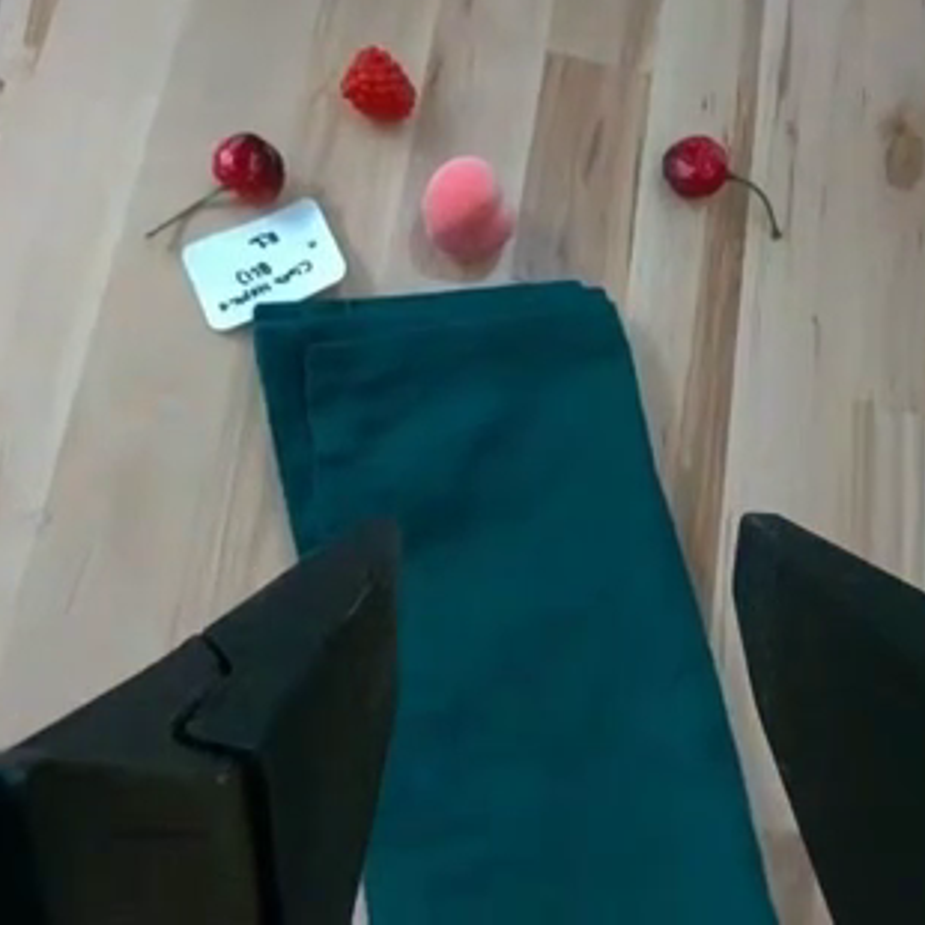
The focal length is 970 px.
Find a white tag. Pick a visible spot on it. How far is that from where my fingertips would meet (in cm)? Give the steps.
Where the fingertips would meet: at (588, 566), depth ≈ 11.0 cm
White tag: at (270, 258), depth ≈ 33.5 cm
Forward = object depth - fingertip depth = 33.5 - 11.0 = 22.5 cm
Right of the fingertips ≈ -8.9 cm
Down from the fingertips ≈ -6.7 cm
Distance = √(forward² + right² + down²) = √(22.5² + (-8.9)² + (-6.7)²) = 25.1 cm
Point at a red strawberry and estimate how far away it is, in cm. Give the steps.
Position in the image: (377, 88)
Opposite edges: (353, 62), (406, 115)
Size in pixels = √((406 - 353)² + (115 - 62)²) = 75 px
Real size ≈ 2.6 cm
Depth = focal length · real size / size in pixels = 970 · 2.6 / 75 = 33.6 cm
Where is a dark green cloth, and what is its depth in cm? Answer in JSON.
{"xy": [455, 416], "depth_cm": 32.4}
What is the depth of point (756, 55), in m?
0.397
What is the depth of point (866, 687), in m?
0.077
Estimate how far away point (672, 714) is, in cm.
31.4
